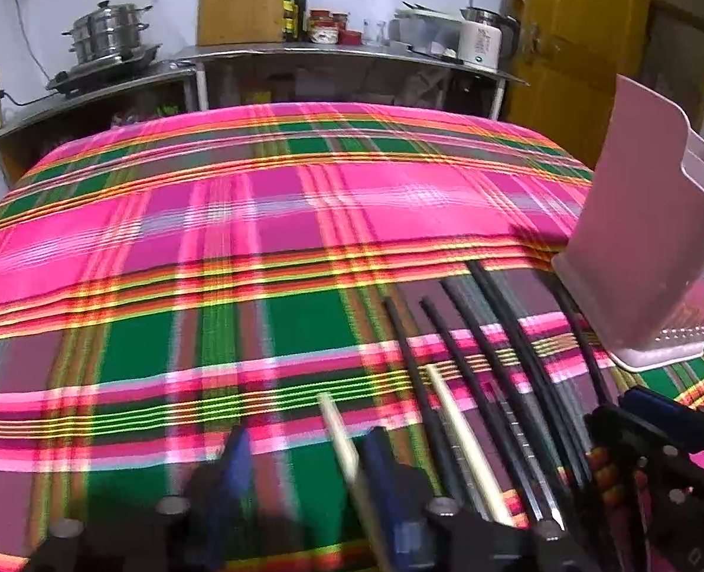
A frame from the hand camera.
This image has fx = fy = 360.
**Would you say the pale chopstick near <344, 451> lies more than 20 centimeters from where the camera is? Yes or no?**
No.

**Give me the range from the camera to the point at <490, 186>. [cm] Number only.**
29.3

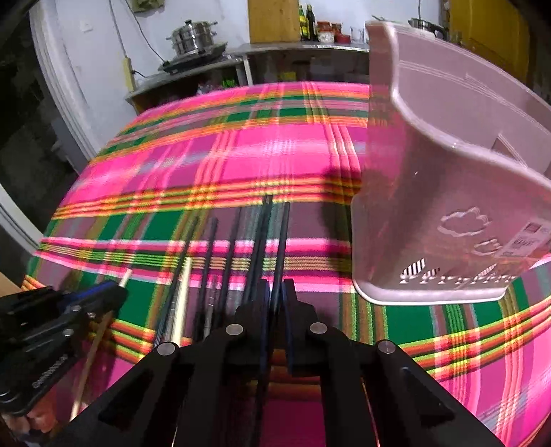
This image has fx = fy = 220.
**Would you say the pink plastic utensil holder near <435, 170> lies more than 9 centimeters from where the camera is? Yes or no?**
No.

**Give me the range from the camera to the black chopstick near <282, 235>. [cm] Number only.**
16.2

